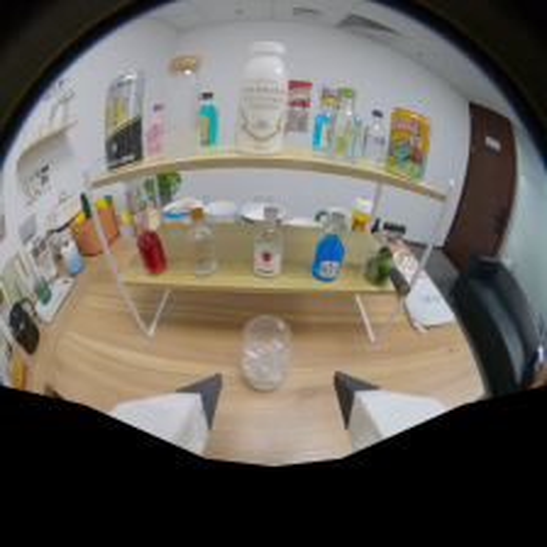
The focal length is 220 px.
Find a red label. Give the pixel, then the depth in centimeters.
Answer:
[267, 257], 27.8 centimeters

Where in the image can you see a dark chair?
[504, 321]

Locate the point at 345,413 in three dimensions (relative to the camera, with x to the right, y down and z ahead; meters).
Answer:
(0.041, 0.079, 0.097)

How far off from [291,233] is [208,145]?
23.0 centimetres

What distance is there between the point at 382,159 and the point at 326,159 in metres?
0.162

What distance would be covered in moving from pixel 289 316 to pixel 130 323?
36.5cm

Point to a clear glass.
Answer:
(264, 352)

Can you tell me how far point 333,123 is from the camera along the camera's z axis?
18.0 cm

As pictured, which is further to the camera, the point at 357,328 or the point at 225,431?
the point at 357,328

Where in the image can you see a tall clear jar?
(184,108)

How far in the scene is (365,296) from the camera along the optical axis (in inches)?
20.33

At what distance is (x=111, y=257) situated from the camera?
0.821 ft

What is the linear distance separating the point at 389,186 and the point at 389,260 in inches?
83.89

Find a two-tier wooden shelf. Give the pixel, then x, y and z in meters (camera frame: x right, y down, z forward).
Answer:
[262,279], at (-0.016, 0.007, 0.302)

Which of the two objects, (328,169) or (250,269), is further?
(250,269)

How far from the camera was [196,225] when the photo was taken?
26.1cm

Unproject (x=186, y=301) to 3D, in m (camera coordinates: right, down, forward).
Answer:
(-0.203, 0.062, 0.468)

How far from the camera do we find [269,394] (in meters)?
0.318

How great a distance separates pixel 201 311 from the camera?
1.475 ft

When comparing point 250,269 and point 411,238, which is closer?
point 250,269

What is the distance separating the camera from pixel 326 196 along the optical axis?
6.569 ft

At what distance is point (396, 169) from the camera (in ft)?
0.653

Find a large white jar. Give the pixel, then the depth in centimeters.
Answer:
[262, 98], 15.3 centimeters
